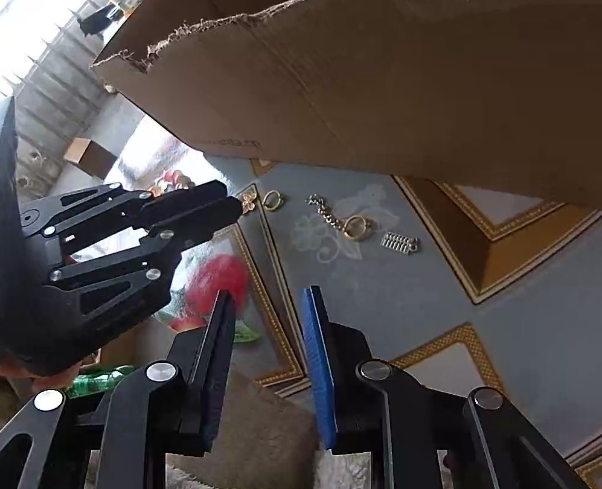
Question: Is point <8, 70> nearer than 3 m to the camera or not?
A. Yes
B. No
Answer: A

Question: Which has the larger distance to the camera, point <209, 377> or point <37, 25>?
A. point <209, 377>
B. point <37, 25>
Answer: B

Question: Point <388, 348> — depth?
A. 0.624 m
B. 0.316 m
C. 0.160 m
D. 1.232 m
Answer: C

